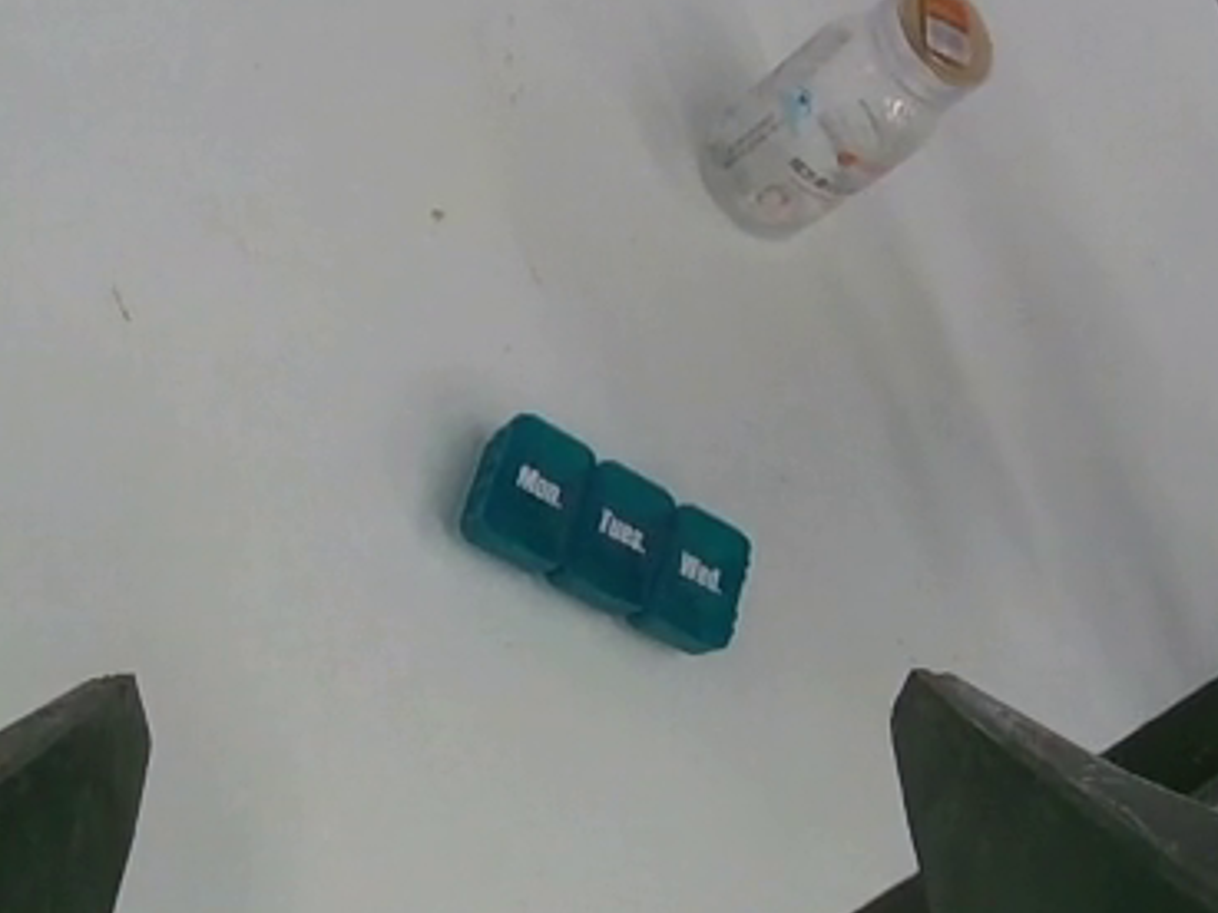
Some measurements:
Q1. Quick one: depth of the bottle at 862,94? A rough figure will do. Answer in a sentence.
A1. The range from the camera to the bottle at 862,94 is 40 centimetres.

Q2. Estimate the actual length of the bottle at 862,94. A rough figure will do. Answer in a sentence.
A2. The real-world length of the bottle at 862,94 comes to approximately 10 centimetres.

Q3. the bottle at 862,94, width
A rough figure will do. Answer in a sentence.
A3. The estimated width of the bottle at 862,94 is 5 centimetres.

